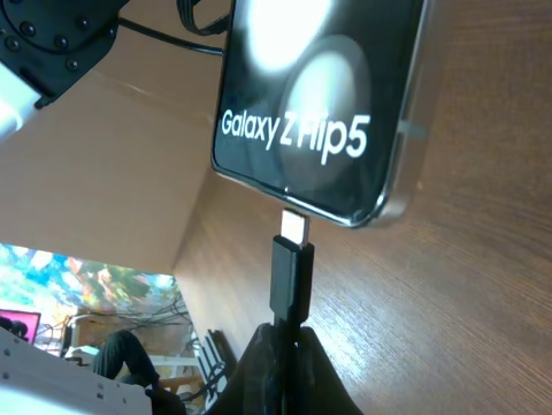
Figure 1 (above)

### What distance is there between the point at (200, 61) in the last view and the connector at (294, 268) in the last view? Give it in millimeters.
820

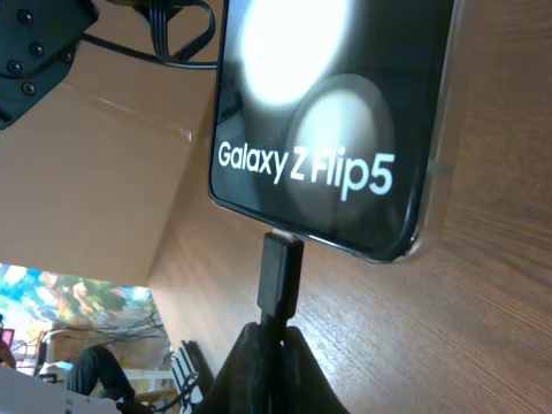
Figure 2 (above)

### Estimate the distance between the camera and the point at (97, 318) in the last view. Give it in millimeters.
2505

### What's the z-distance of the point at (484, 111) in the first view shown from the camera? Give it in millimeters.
318

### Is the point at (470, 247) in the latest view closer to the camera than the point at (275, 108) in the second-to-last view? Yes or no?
no

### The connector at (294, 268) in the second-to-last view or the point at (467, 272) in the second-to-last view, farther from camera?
point at (467, 272) in the second-to-last view

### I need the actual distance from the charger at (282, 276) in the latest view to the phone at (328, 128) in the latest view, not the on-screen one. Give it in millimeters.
37

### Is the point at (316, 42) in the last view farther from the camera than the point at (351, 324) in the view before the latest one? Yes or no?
no

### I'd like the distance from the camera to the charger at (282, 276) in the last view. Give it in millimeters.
90

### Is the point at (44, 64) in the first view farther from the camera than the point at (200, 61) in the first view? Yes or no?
no

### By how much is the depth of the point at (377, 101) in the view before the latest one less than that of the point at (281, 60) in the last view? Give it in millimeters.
26

